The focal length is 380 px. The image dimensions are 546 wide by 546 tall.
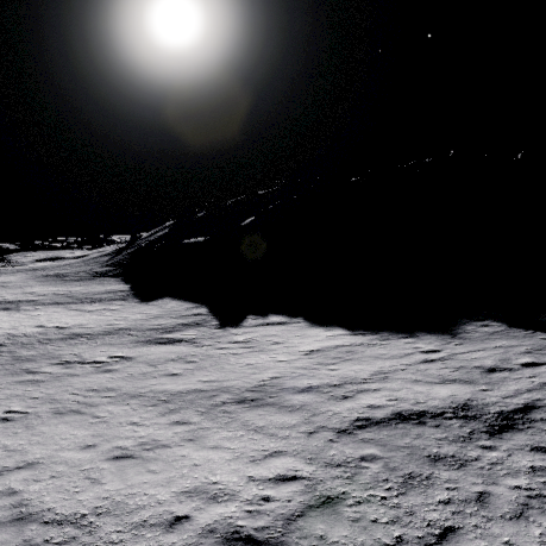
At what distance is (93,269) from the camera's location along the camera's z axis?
58.2 metres

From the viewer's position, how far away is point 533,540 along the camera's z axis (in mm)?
5902

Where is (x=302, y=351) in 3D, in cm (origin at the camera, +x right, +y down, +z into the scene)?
(133, 362, 1679)

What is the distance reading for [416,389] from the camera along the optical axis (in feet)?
38.8

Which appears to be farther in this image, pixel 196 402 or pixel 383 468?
pixel 196 402

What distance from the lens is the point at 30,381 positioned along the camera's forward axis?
574 inches

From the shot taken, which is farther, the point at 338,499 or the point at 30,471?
the point at 30,471

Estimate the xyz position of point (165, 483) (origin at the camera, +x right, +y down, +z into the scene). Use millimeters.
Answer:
(-2340, 4640, 7916)

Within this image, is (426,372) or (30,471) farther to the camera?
(426,372)

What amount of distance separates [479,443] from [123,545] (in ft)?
26.1

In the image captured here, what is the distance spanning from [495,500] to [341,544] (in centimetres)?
317

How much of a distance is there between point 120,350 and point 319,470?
13.6 meters

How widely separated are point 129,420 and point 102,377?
461 centimetres

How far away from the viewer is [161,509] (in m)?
7.08

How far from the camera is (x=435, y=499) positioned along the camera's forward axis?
7.05 meters

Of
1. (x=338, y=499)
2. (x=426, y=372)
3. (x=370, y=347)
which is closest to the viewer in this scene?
(x=338, y=499)

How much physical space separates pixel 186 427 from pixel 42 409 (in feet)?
16.9

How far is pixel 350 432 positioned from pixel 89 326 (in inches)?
801

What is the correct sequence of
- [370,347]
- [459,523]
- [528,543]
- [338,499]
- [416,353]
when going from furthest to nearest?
[370,347] → [416,353] → [338,499] → [459,523] → [528,543]

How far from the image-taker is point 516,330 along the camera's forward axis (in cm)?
1594

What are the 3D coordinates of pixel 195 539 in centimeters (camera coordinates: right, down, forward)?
(-136, 472, 628)

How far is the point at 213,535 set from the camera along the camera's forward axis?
20.8 feet

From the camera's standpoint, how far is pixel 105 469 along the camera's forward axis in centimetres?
851
